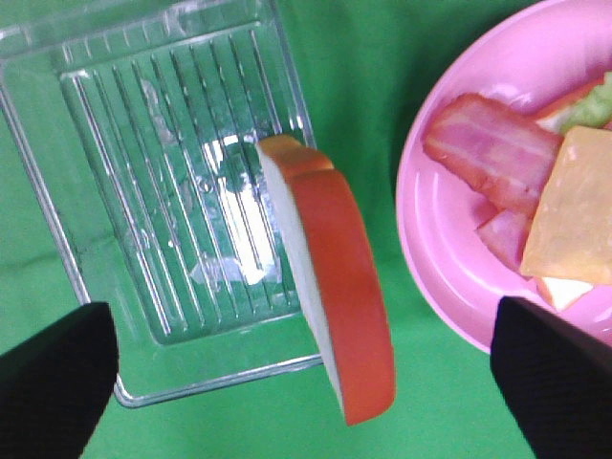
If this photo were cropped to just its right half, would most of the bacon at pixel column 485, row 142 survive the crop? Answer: yes
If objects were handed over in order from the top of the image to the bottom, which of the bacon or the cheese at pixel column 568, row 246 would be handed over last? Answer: the cheese
